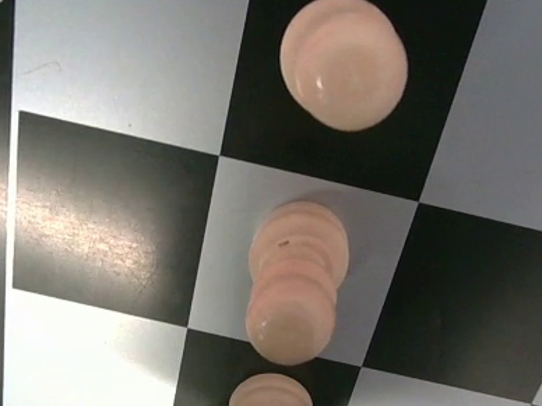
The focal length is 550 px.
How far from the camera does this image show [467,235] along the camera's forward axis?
8.6cm

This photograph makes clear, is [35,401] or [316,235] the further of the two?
[35,401]

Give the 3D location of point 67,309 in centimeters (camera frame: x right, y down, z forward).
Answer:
(-3.6, 1.9, 9.5)

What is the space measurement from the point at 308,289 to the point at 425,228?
0.030 meters

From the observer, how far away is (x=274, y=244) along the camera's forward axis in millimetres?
79

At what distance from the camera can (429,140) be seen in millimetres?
82

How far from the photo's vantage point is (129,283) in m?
0.093

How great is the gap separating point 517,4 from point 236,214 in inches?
1.95

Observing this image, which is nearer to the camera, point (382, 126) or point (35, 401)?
point (382, 126)

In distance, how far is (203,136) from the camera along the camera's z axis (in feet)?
0.277

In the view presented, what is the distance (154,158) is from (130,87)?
0.036 ft

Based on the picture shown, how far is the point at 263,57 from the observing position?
0.263ft

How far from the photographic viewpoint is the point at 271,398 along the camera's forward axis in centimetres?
9.0

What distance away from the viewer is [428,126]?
0.268 ft

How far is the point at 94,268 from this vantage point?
9.3 centimetres

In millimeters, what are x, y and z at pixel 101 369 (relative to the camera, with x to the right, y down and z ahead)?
(-32, 31, 99)

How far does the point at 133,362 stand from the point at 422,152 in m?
0.062

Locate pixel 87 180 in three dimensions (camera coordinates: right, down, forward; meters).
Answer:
(-0.029, -0.003, 0.088)
